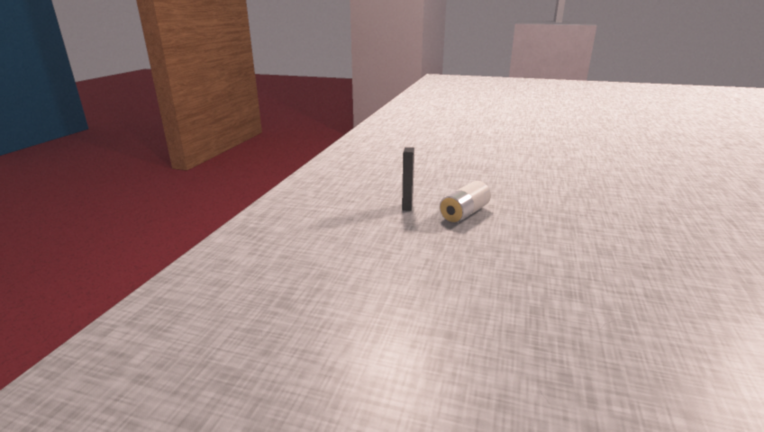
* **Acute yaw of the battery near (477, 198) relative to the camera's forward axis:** 41°
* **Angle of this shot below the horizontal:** 26°
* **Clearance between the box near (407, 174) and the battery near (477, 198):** 0.029 m
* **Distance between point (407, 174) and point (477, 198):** 0.067 m
